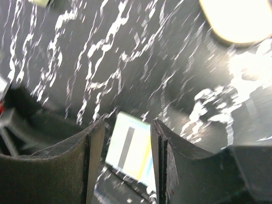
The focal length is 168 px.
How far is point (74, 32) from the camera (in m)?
0.331
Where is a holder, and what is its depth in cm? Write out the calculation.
Location: (130, 146)
Edge pixels: (130, 176), (145, 122)
Apparent size = √((145 - 130)² + (176 - 122)²) = 56 px
True size ≈ 10.2 cm
Depth = focal length · true size / apparent size = 168 · 10.2 / 56 = 30.6 cm
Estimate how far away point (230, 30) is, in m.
0.215
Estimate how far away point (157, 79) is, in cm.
26.6
